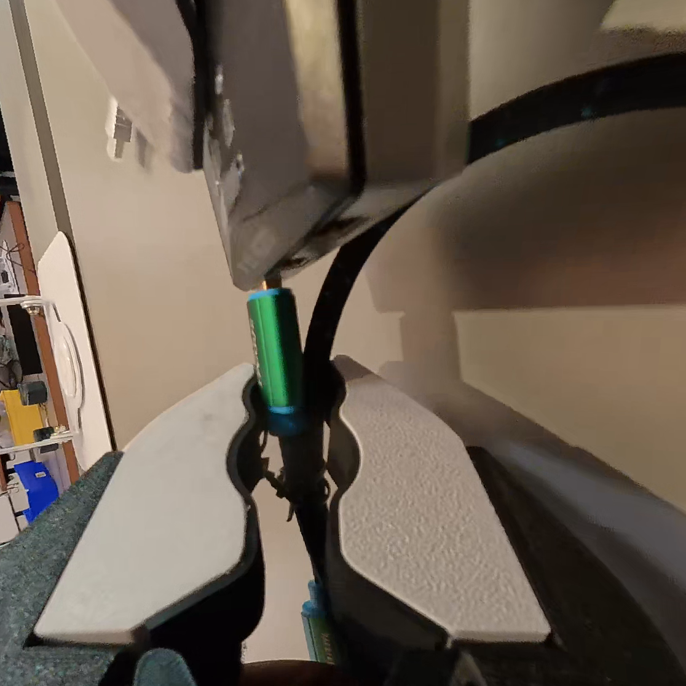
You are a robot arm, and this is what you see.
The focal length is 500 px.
Depth to point (606, 177), please. Round it.
Estimated at 11 centimetres.
Point (675, 456) is how far from the green metal plug at pixel (273, 350)? Round it.
Approximately 8 centimetres.
Camera-wise, the green metal plug at pixel (273, 350) or point (610, 619), which is closer?
I'd say point (610, 619).
Compute the depth of point (75, 235) in camera coordinates. Round it.
40 centimetres from the camera.
Now find how far point (606, 177) is from point (75, 235). Round it.
40 centimetres
If I'm looking through this camera, how far away is point (675, 456)? Round it.
Around 10 centimetres.
I'm trying to figure out if point (621, 545) or point (541, 541) is closer to the camera. Which?
Point (541, 541) is closest.
Checking: how far is point (370, 414) from my camera right now? Round it.
10 centimetres, roughly.
